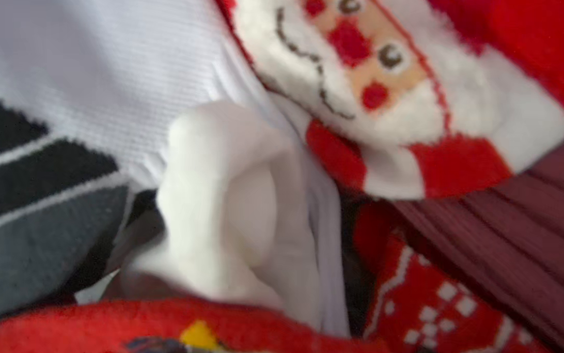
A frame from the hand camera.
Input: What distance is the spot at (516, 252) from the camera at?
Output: ~72 mm
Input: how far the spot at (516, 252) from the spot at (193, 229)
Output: ~67 mm
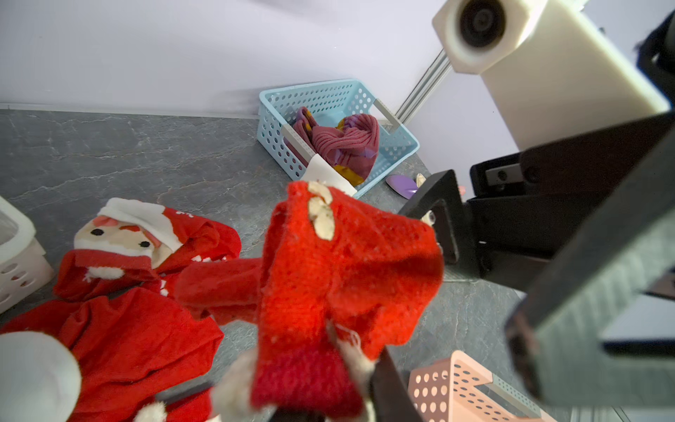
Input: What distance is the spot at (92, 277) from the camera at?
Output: ~212 mm
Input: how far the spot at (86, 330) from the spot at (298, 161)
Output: ~274 mm
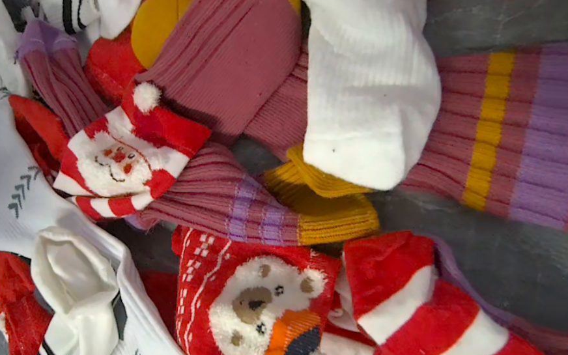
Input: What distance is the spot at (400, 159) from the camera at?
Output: ~209 mm
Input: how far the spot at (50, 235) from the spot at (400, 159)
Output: ~215 mm
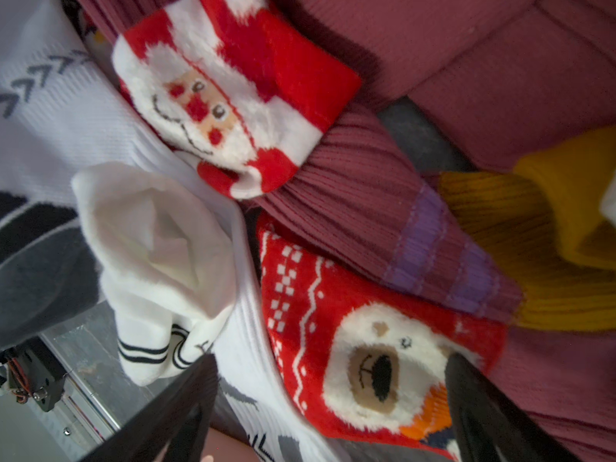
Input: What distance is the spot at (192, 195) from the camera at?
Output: ~109 mm
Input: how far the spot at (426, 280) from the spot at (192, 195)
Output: ~94 mm
